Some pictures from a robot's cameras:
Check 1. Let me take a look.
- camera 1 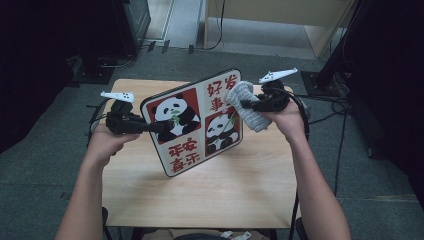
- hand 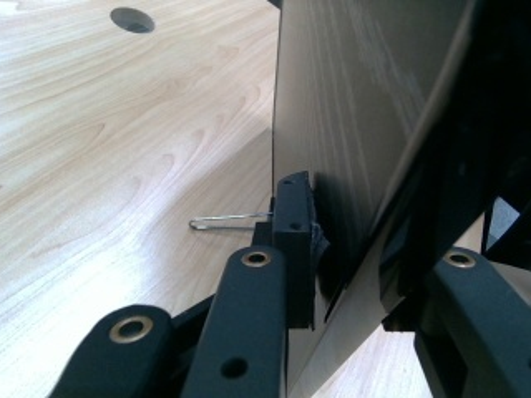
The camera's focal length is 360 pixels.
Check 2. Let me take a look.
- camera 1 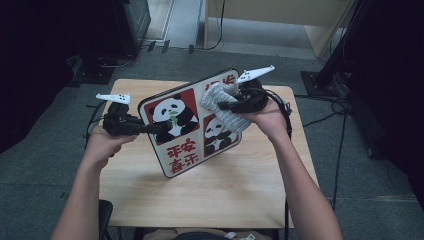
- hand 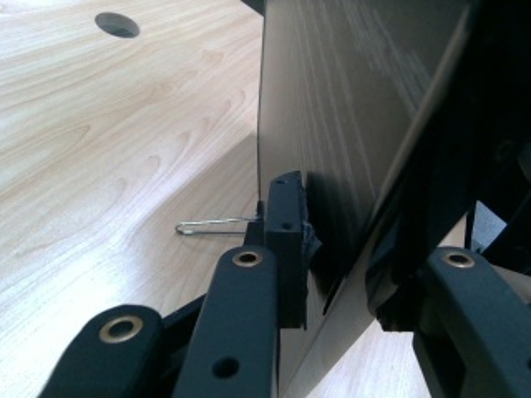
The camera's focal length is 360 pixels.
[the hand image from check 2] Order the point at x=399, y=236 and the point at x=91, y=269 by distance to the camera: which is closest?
The point at x=399, y=236
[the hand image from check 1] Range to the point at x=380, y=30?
62 mm
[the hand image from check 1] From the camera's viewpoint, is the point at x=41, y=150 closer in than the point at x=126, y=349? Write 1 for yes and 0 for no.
0
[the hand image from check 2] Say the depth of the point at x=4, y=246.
254 mm
